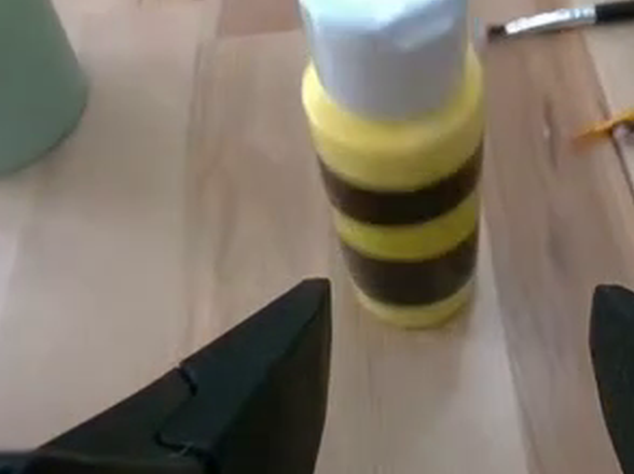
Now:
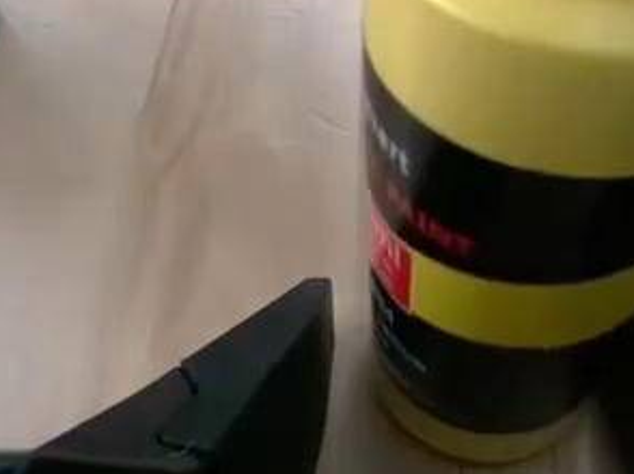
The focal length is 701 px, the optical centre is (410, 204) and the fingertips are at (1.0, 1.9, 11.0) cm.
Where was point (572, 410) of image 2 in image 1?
[464, 284]
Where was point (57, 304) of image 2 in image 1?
[156, 276]
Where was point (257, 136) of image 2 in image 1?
[262, 150]
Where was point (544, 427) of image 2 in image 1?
[446, 302]
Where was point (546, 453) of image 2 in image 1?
[456, 313]
